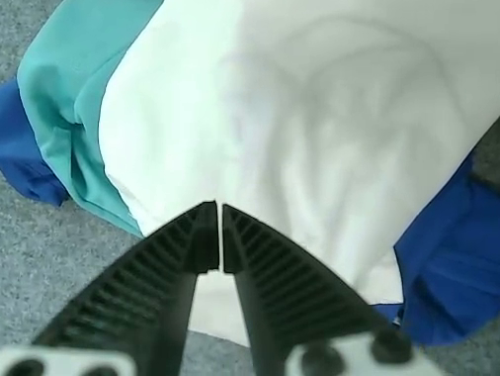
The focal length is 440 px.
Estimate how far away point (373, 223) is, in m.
0.210
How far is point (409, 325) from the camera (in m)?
0.240
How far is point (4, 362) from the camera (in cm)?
7.2
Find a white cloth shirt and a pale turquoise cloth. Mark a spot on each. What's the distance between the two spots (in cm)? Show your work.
White cloth shirt: pixel (320, 68), depth ≈ 19.7 cm
Pale turquoise cloth: pixel (68, 64), depth ≈ 22.4 cm
Gap across the image ≈ 12.2 cm
Depth gap = 22.4 - 19.7 = 2.7 cm
Total distance = √(gap across the image² + depth gap²) = √(12.2² + 2.7²) = 12.5 cm
